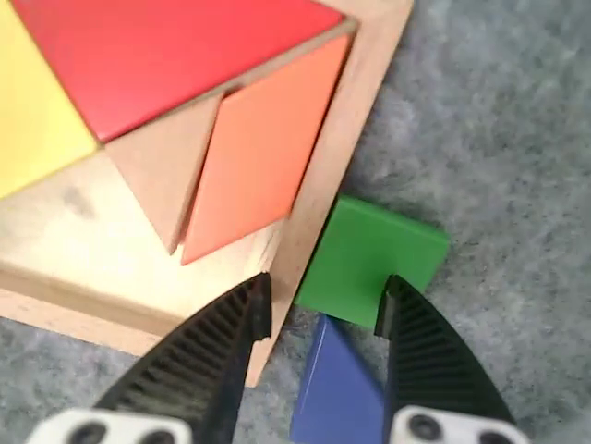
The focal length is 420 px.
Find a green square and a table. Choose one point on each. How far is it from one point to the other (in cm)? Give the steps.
Green square: at (374, 253), depth ~ 11.8 cm
Table: at (499, 139), depth ~ 11.6 cm
Gap in the image plane ~ 4.6 cm
Depth gap = 11.8 - 11.6 = 0.2 cm
Total distance = sqrt(gap in the image plane**2 + depth gap**2) = sqrt(4.6**2 + 0.2**2) = 4.6 cm
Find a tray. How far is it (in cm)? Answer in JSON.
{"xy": [343, 176], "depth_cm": 11.0}
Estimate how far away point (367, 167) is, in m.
0.119
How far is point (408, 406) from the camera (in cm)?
7.6
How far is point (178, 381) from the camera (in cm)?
8.4
